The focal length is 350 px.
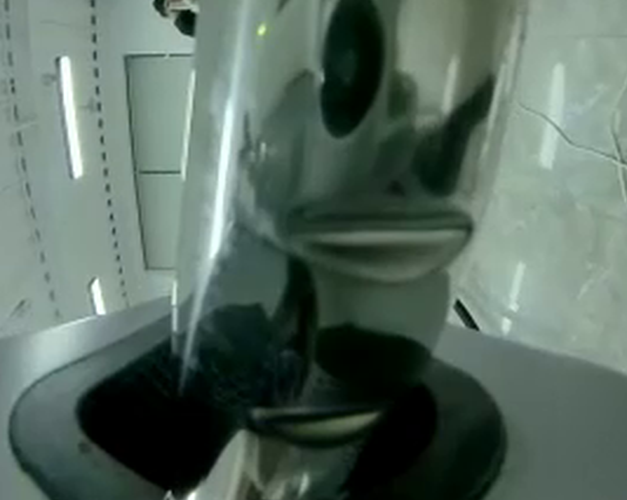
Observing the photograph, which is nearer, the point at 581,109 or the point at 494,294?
the point at 581,109

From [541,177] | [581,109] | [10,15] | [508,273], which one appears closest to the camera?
[581,109]

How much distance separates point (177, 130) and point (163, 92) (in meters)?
0.582

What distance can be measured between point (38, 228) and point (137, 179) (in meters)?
2.165

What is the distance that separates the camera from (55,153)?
283.9 cm

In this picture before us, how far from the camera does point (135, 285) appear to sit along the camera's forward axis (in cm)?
572.3

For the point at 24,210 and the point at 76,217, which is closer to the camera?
the point at 24,210

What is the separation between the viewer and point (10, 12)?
176.9 centimetres

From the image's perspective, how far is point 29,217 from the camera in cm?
275.9

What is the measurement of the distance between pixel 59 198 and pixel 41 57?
4.758 feet

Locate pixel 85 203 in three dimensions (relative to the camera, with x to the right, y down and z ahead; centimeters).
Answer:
(-283.9, -43.6, 392.5)

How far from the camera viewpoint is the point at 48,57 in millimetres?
2503

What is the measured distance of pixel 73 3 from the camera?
270.2 centimetres

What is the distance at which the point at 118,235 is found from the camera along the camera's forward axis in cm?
516.9

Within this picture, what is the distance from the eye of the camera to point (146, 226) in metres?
5.283

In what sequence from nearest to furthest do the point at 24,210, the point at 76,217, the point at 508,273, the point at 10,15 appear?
the point at 508,273, the point at 10,15, the point at 24,210, the point at 76,217

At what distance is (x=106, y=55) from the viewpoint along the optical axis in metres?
3.686

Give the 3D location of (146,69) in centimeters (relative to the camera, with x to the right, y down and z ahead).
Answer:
(-227.0, -235.6, 400.7)

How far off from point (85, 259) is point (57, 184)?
53.78 inches

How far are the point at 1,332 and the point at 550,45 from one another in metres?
3.891

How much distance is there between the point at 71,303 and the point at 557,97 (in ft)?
15.128

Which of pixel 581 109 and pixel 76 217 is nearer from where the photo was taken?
pixel 581 109

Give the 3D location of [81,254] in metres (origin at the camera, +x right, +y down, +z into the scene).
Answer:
(-2.830, 0.218, 3.946)
